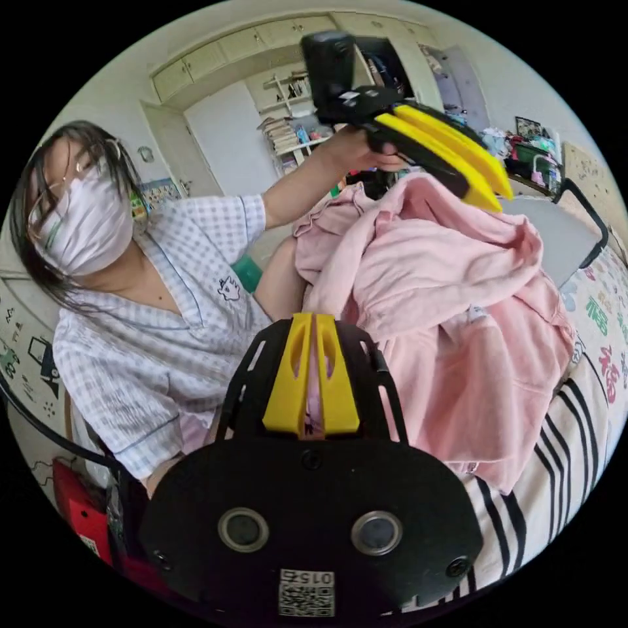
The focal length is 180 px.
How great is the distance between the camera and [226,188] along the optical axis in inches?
81.66
